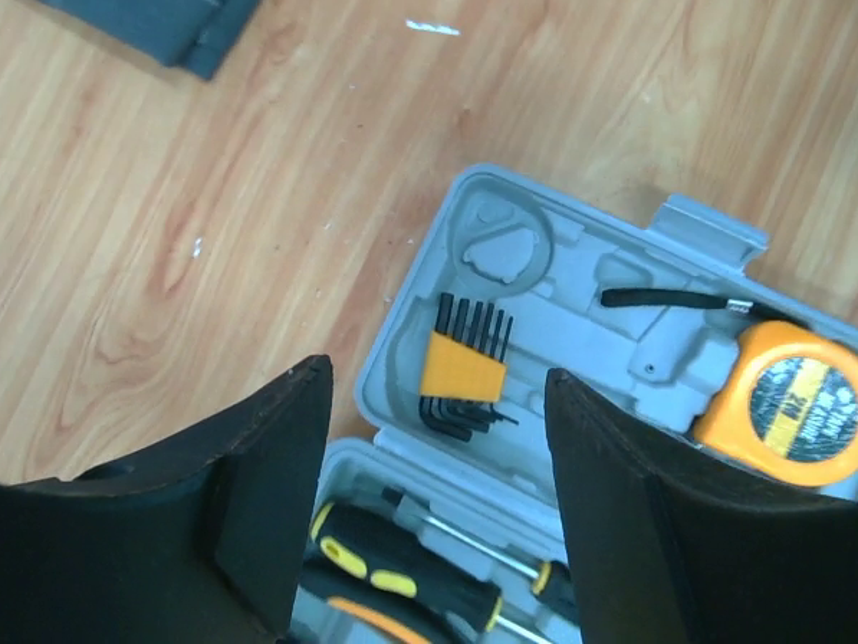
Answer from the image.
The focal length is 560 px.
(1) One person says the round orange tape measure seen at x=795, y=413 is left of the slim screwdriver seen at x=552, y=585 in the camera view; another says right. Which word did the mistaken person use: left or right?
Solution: Left
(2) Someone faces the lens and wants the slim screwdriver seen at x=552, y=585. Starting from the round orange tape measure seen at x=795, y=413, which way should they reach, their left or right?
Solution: Right
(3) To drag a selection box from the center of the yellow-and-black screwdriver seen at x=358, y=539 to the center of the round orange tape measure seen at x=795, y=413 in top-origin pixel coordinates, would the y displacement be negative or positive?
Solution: Negative
